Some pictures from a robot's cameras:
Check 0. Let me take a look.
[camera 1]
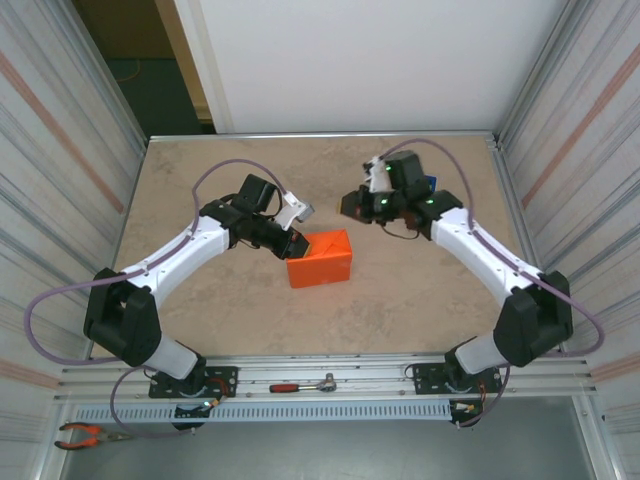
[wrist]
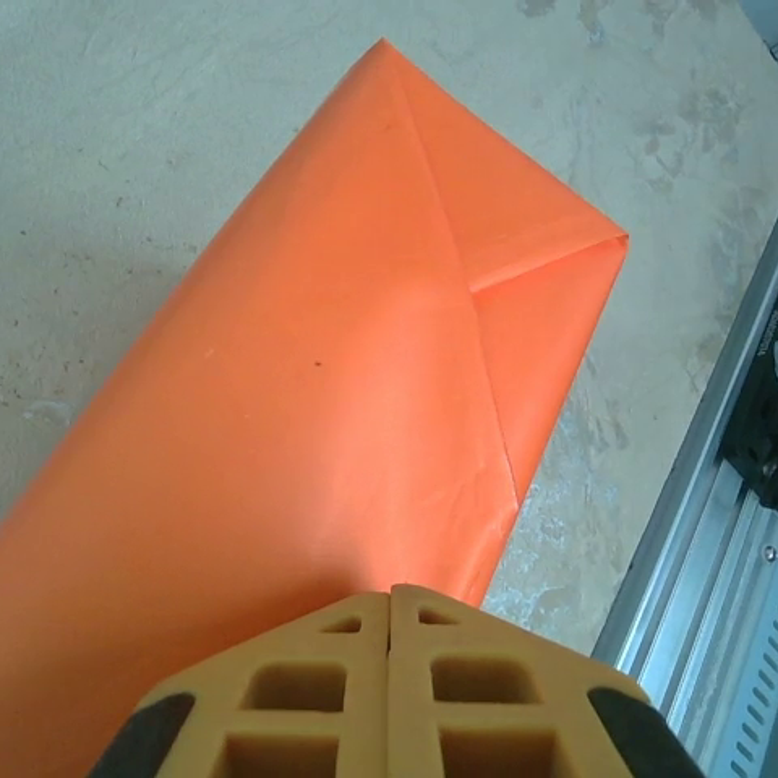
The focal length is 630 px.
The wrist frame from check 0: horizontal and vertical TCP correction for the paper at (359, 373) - 0.5 centimeters left, 3.0 centimeters up
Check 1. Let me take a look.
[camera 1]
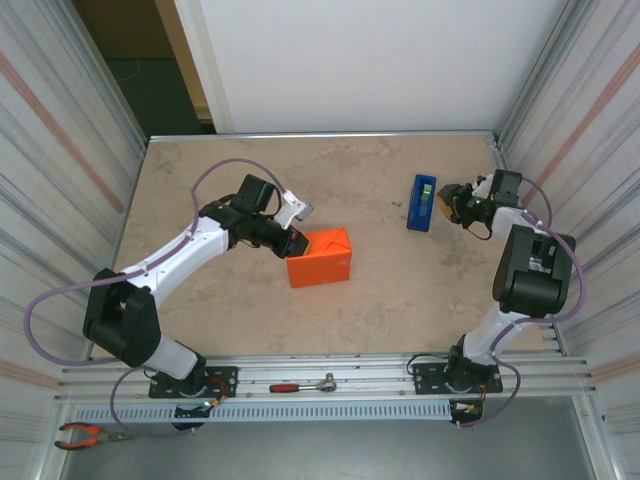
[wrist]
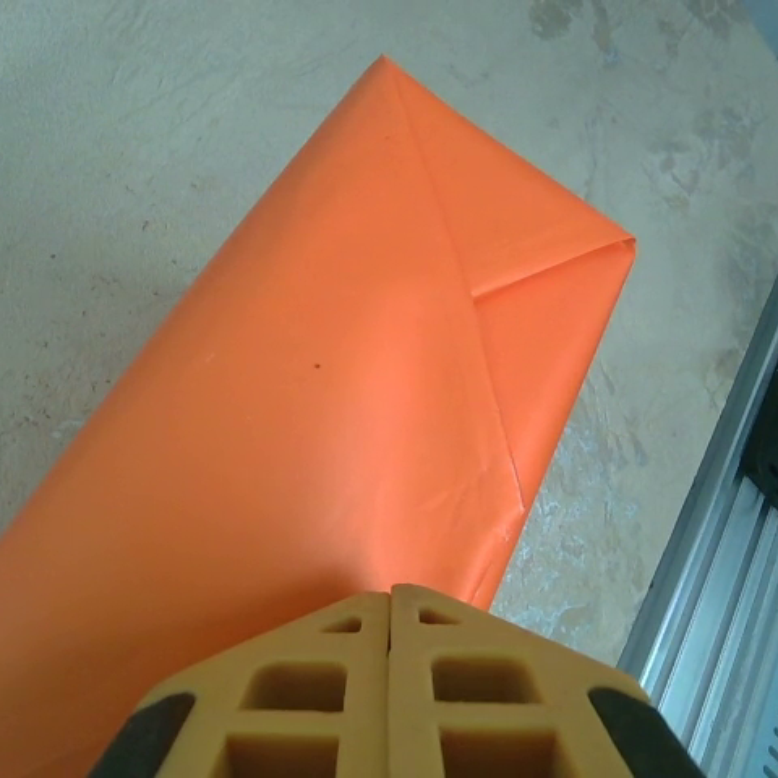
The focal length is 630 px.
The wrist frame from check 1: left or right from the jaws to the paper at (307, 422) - left
